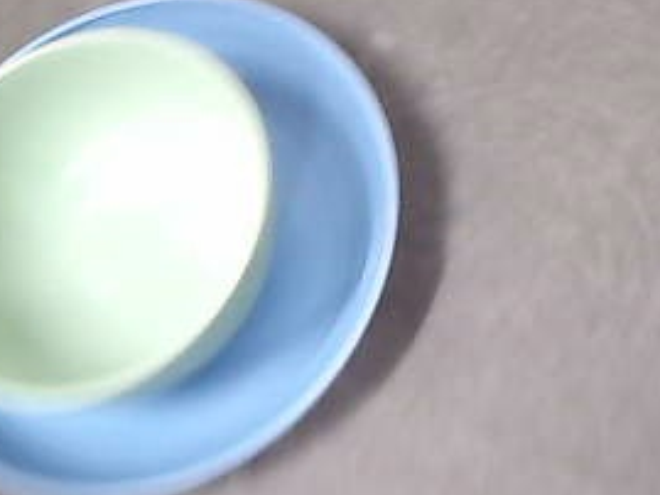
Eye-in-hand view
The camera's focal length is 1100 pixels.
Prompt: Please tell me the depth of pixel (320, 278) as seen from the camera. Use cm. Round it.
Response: I'd estimate 39 cm.

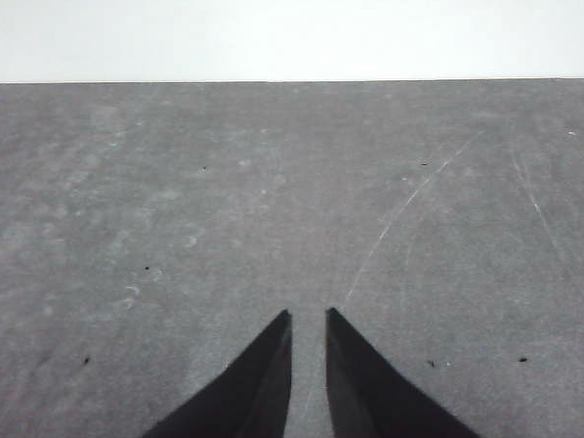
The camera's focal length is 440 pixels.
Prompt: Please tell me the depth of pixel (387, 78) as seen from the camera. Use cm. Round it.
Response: I'd estimate 67 cm.

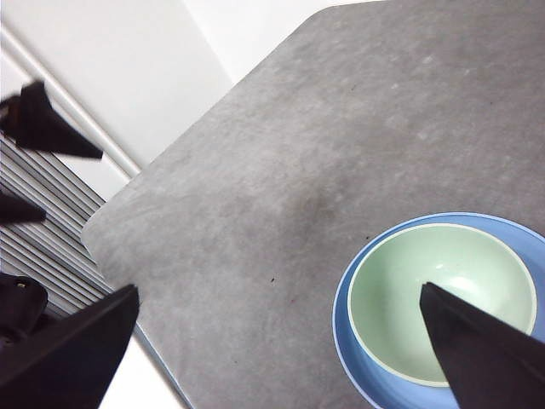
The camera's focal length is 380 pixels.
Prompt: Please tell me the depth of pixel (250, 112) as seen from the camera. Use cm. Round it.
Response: I'd estimate 76 cm.

